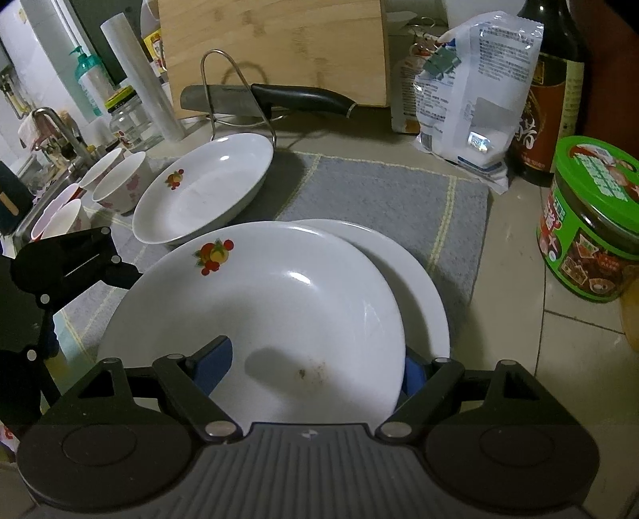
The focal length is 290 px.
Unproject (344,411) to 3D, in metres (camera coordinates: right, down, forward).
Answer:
(0.016, 0.063, 0.125)

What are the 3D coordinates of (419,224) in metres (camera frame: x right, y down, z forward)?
(0.084, -0.038, 0.217)

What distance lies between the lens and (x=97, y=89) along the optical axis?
44.7 centimetres

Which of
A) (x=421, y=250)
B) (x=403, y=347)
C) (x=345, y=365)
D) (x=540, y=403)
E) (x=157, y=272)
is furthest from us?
(x=421, y=250)

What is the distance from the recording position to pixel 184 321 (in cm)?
17.7

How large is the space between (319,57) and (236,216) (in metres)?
0.190

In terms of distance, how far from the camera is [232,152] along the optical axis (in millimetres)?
337

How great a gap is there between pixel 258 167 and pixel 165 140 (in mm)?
371

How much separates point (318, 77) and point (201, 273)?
235 mm

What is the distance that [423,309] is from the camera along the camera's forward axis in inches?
5.26

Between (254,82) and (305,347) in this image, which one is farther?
(254,82)

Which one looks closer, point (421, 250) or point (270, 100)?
point (421, 250)

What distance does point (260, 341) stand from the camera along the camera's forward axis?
0.168 m

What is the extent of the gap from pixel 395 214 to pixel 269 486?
0.723 ft

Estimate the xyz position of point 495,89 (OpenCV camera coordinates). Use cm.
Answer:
(14.4, -14.2, 16.3)

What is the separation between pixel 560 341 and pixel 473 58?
8.56 inches

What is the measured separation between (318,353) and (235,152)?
0.917 ft

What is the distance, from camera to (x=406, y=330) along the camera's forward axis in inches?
5.17

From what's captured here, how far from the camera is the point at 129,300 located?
0.160 metres

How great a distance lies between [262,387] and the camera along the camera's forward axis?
0.497 feet

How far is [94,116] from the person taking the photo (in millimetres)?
712

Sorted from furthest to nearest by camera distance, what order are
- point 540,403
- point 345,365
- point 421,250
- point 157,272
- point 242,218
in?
1. point 242,218
2. point 421,250
3. point 157,272
4. point 345,365
5. point 540,403

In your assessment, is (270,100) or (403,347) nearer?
(403,347)
